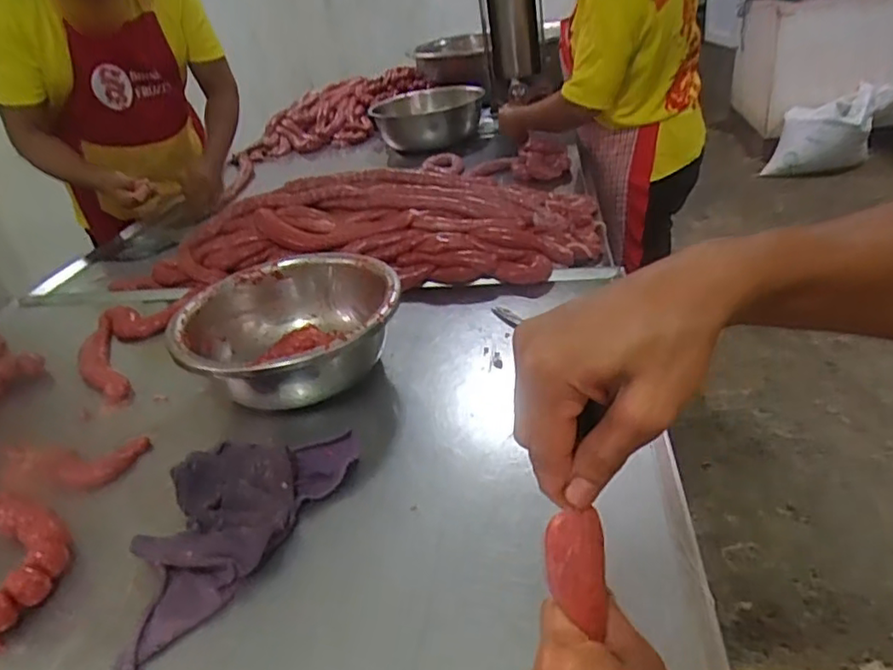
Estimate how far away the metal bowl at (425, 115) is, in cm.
181.6
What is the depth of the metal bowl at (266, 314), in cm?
82.6
